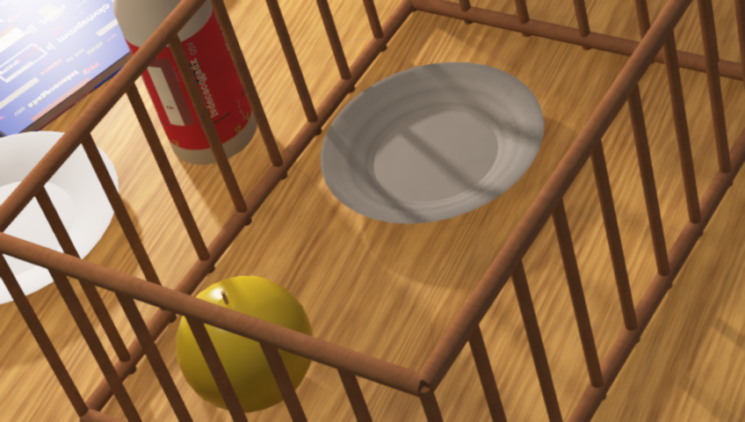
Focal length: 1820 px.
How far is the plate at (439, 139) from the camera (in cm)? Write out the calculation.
Actual size ≈ 15.4 cm
Edge pixels: (324, 178), (540, 106)
Size in the image = √((540 - 324)² + (178 - 106)²) = 228 px
Distance from the camera = focal length · actual size / size in the image = 1820 · 15.4 / 228 = 122.9 cm
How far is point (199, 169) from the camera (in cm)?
129.6
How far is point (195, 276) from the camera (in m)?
1.206
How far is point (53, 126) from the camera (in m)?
1.367
